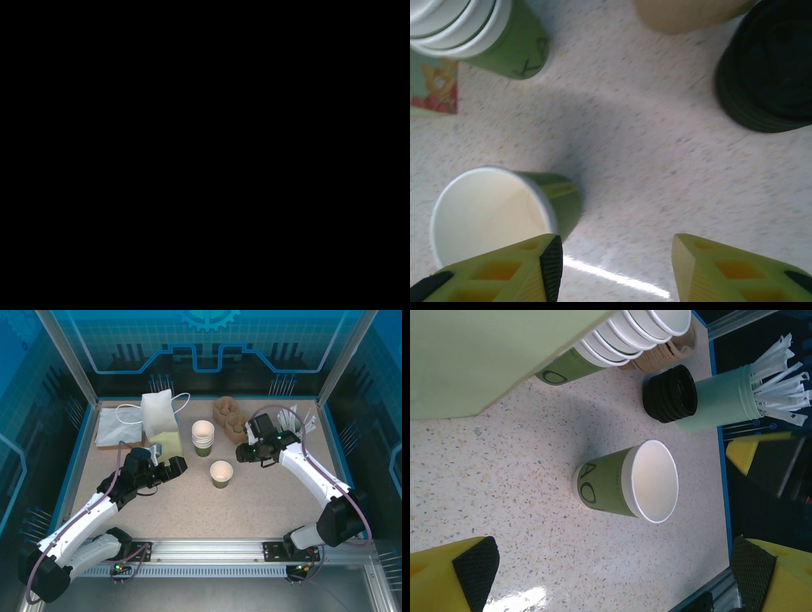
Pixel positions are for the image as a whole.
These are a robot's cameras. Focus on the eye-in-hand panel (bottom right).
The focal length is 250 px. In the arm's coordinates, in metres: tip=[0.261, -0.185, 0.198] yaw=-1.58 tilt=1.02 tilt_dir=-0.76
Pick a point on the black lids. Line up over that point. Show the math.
Black lids: at (669, 393)
Where the gripper would land: (459, 526)
Gap right in the image: about 0.268 m
Gap up in the image: about 0.205 m
Image right, in the arm's axes = (cos(yaw), sin(yaw)) = (cos(-1.58), sin(-1.58)) = (-0.009, -1.000)
Image up, in the arm's axes = (-sin(yaw), cos(yaw)) = (1.000, -0.009)
Move = gap right * image right + gap up * image up = 0.268 * (-0.009, -1.000) + 0.205 * (1.000, -0.009) = (0.203, -0.270) m
Target = tip + move = (0.261, -0.185) + (0.203, -0.270) = (0.464, -0.455) m
Distance to move = sqrt(0.203^2 + (-0.270)^2) = 0.338 m
Lined up before the move (within 0.02 m)? 0.338 >= 0.02, so no
